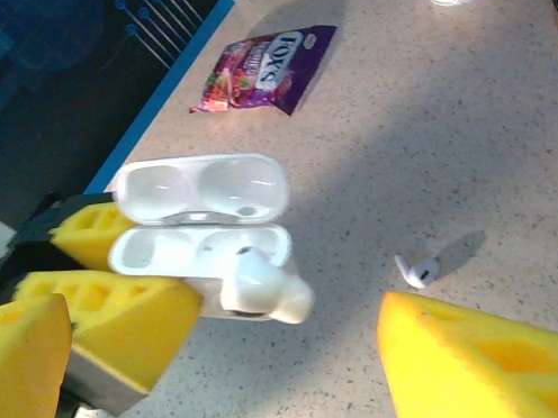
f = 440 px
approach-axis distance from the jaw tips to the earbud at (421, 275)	6 inches.
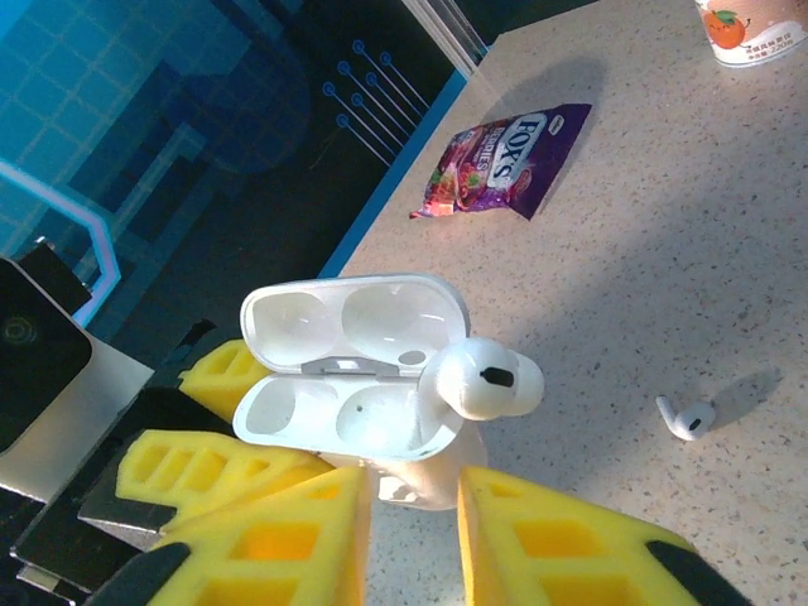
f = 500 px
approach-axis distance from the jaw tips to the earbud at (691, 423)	5 inches.
